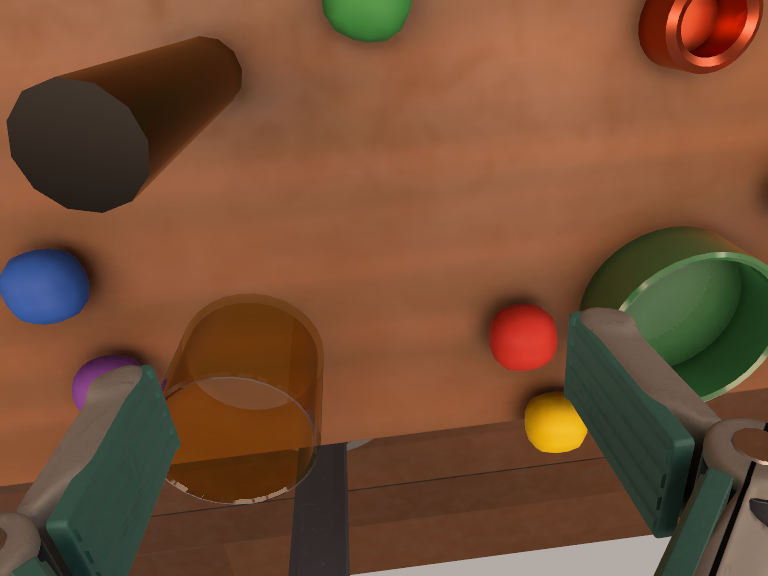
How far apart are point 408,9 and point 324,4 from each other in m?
0.031

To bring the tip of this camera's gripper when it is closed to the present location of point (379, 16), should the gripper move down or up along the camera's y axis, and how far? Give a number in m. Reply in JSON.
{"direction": "up", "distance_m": 0.119}

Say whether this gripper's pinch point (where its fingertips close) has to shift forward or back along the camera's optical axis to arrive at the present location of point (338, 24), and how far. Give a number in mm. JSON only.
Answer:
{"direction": "forward", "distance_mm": 68}

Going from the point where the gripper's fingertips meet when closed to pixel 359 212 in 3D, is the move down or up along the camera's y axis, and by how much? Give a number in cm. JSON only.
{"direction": "up", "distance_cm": 5.7}

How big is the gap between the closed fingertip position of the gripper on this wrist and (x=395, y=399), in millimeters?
186

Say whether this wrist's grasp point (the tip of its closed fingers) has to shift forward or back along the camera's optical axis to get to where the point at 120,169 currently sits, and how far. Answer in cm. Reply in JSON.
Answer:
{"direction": "back", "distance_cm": 1.8}

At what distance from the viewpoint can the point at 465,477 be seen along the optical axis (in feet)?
4.819

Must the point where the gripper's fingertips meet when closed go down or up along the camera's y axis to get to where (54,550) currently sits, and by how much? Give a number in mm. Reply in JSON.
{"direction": "down", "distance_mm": 24}

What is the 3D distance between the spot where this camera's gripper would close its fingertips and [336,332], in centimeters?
15.9

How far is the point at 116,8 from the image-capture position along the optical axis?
216 millimetres

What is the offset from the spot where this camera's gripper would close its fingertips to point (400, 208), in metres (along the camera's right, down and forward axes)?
(0.012, -0.059, 0.128)

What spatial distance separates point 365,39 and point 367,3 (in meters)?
0.015

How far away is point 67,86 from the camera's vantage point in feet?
0.357

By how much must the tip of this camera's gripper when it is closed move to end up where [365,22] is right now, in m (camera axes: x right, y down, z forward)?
(-0.003, -0.117, 0.065)

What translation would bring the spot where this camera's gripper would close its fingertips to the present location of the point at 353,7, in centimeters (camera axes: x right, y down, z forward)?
(-0.7, -12.1, 6.2)

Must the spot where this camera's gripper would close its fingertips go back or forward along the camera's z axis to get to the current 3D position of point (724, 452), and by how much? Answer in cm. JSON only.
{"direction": "back", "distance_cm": 4.7}

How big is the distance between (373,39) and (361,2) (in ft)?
0.052

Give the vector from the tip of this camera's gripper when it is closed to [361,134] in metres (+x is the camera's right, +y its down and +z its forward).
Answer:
(-0.006, -0.090, 0.111)

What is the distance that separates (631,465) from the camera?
106 mm

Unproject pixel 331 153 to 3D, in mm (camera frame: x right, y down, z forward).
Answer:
(-23, -60, 248)
